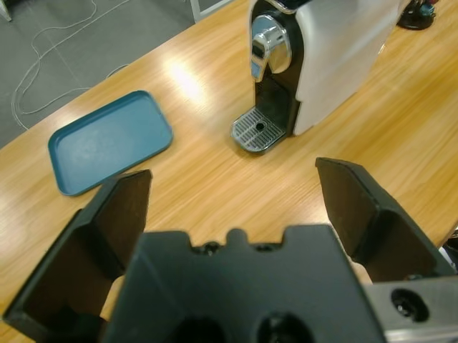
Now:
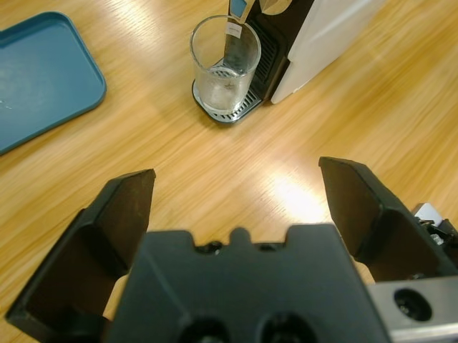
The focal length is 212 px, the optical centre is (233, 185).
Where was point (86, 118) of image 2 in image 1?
[159, 156]
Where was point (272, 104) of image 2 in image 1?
[295, 136]
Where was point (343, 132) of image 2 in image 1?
[365, 153]
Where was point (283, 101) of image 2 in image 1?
[306, 133]
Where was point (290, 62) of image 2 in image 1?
[299, 102]
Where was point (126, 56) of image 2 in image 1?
[186, 114]
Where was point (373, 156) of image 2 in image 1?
[400, 173]
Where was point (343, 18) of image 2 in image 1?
[338, 65]
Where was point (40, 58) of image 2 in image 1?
[131, 120]
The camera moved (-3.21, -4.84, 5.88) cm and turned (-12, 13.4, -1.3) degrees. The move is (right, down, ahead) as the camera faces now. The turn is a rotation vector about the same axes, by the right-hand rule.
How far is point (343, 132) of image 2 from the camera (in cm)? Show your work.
Match in image 1: (365, 153)
Lens distortion: small
With the camera's turn undone = (365, 153) rotated by (12, -13.4, 1.3) degrees = (310, 114)
Parallax in x = 310 - 343 = -33 px
Pixels from centre = 310 - 233 = 77 px
Depth = (focal length · move right - pixels from centre · move ahead) / parallax = (212 · (-3.21) - 77 · 5.88) / (-33) = (-680.52 - 452.76) / (-33) = -1133.28 / (-33) = 34.3 cm
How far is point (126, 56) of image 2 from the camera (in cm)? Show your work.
Match in image 1: (186, 114)
Lens distortion: small
With the camera's turn undone = (186, 114) rotated by (12, -13.4, 1.3) degrees = (124, 48)
Parallax in y = 48 - 56 = -8 px, too small to triangulate
Estimated depth ≈ 30.9 cm
